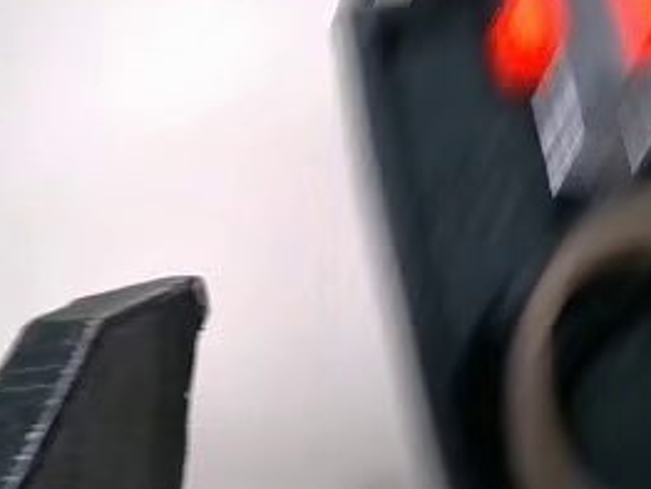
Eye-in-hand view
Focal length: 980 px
Which is closer to the camera if you compare the spot at pixel (x=470, y=177) and the spot at pixel (x=162, y=309)? spot at pixel (x=162, y=309)
farther from camera: the spot at pixel (x=619, y=328) or the spot at pixel (x=78, y=445)? spot at pixel (x=619, y=328)
Distance, the spot at pixel (x=619, y=328) to the spot at pixel (x=552, y=217)? Answer in centimetres. Digits only. 2.1
Judging from the image, how far is the spot at pixel (x=78, y=445) from the spot at pixel (x=470, y=177)? Answer in centimetres. Digits only. 9.4
Determine the distance from the spot at pixel (x=550, y=105) to the spot at pixel (x=448, y=348). Answer in centimetres. Digits only. 4.1
